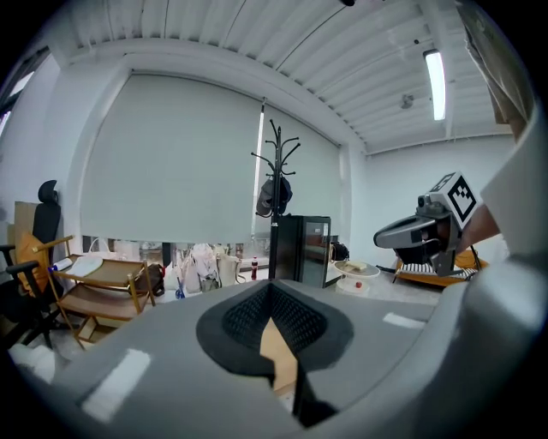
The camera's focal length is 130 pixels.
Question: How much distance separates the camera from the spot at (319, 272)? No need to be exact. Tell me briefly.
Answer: The spot at (319, 272) lies at roughly 1.04 metres from the camera.

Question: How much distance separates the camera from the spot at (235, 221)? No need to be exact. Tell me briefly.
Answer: The spot at (235, 221) lies at roughly 1.28 metres from the camera.

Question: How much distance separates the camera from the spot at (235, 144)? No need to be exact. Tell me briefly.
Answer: The spot at (235, 144) lies at roughly 1.25 metres from the camera.

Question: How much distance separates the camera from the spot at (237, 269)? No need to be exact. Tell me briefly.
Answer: The spot at (237, 269) lies at roughly 1.13 metres from the camera.

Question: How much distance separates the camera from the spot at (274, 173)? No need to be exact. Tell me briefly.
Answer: The spot at (274, 173) lies at roughly 0.90 metres from the camera.

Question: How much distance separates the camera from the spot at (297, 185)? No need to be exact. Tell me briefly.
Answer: The spot at (297, 185) lies at roughly 1.71 metres from the camera.

